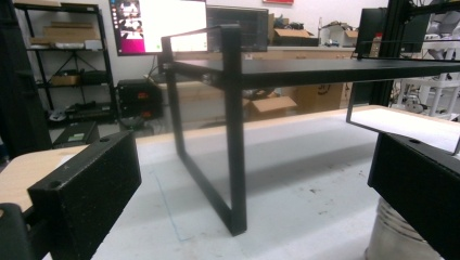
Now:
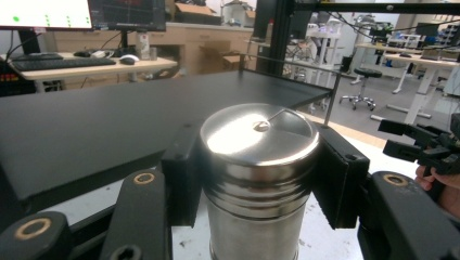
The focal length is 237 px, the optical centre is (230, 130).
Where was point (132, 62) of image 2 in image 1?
hidden
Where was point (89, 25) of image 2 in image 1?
[205, 48]
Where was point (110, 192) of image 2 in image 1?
hidden
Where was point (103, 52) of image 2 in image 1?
hidden
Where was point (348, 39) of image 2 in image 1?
out of view
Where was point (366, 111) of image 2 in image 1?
out of view
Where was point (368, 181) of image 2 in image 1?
on the gripper
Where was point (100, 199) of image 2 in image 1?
hidden
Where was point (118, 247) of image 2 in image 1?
on the gripper
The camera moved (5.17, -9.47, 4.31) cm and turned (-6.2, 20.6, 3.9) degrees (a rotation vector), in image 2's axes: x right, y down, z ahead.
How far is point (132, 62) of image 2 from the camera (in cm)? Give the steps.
In image 1: hidden, so can't triangulate
Estimated depth ≈ 136.3 cm
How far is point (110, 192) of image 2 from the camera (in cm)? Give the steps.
In image 1: hidden, so can't triangulate
Estimated depth ≈ 34.3 cm
